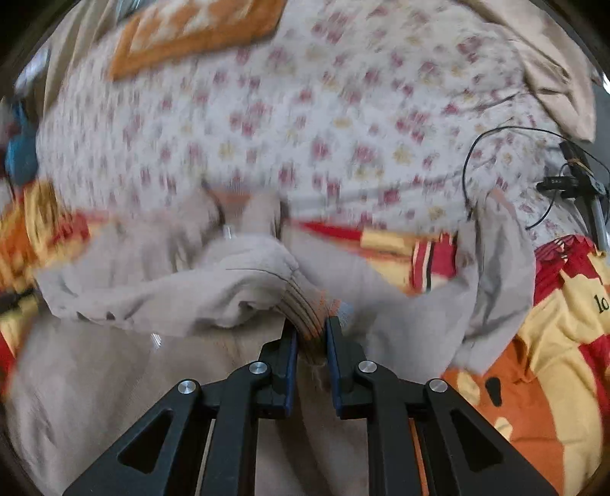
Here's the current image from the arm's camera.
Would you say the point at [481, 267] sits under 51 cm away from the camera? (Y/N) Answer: Y
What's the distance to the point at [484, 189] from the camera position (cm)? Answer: ~30.0 cm
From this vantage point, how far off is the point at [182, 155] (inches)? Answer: ~12.4 in
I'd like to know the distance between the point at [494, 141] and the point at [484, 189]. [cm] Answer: ~9.9 cm
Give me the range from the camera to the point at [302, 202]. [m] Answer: ~0.325 m
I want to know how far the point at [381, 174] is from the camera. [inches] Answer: ~12.2 in
